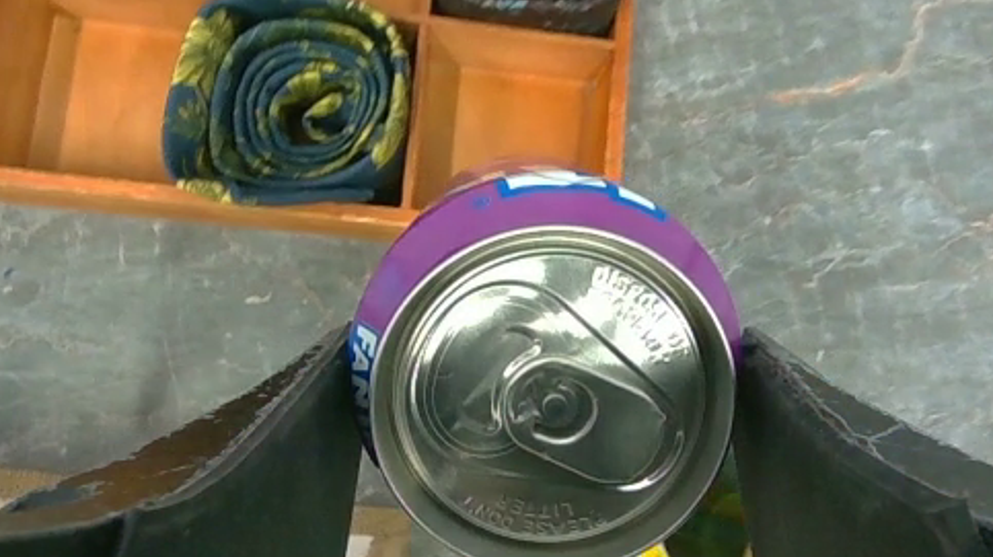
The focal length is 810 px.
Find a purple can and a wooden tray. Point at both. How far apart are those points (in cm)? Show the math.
Purple can: at (547, 329), depth ≈ 12.2 cm
Wooden tray: at (35, 66), depth ≈ 34.4 cm
Gap in the image plane ≈ 24.4 cm
Depth gap = 34.4 − 12.2 = 22.2 cm
Distance = √(gap in the image plane² + depth gap²) = √(24.4² + 22.2²) = 33.0 cm
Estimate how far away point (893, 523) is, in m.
0.076
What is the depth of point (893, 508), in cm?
7.6
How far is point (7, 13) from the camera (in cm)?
31.8
